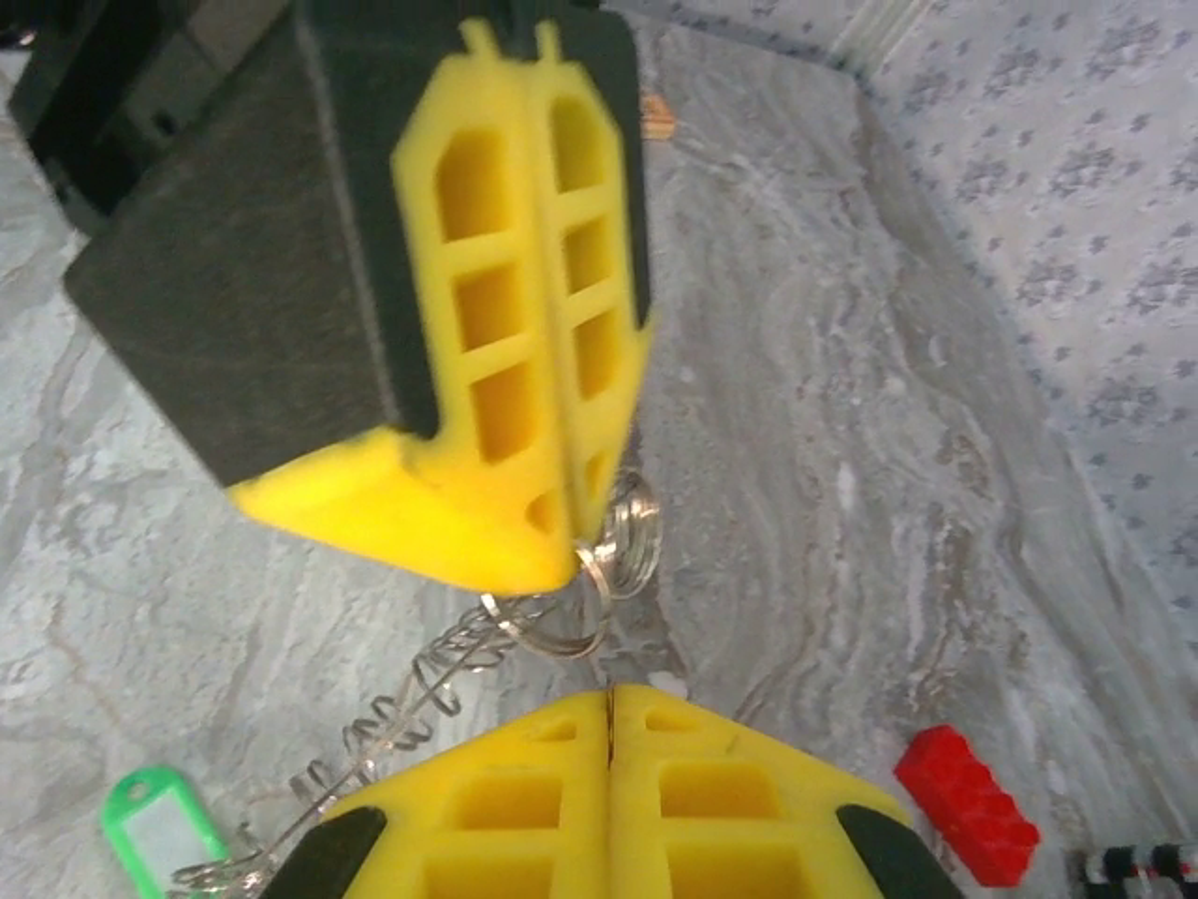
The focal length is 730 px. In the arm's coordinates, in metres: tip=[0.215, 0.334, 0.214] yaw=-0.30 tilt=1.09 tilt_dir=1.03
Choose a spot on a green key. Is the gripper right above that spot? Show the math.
Green key: pixel (160, 825)
Going straight down, the gripper lands at: (359, 861)
Error right in the picture ≈ -0.061 m
Error up in the picture ≈ 0.008 m
Picture right, in the arm's axes = (cos(yaw), sin(yaw)) = (cos(-0.30), sin(-0.30)) = (0.955, -0.296)
Picture up, in the arm's axes = (-sin(yaw), cos(yaw)) = (0.296, 0.955)
Move = error right * picture right + error up * picture up = -0.061 * (0.955, -0.296) + 0.008 * (0.296, 0.955) = (-0.056, 0.026) m
New position = tip + move = (0.215, 0.334) + (-0.056, 0.026) = (0.159, 0.360) m
Distance to move = sqrt((-0.056)^2 + 0.026^2) = 0.062 m
Lined up (within 0.02 m)? 0.062 >= 0.02, so no
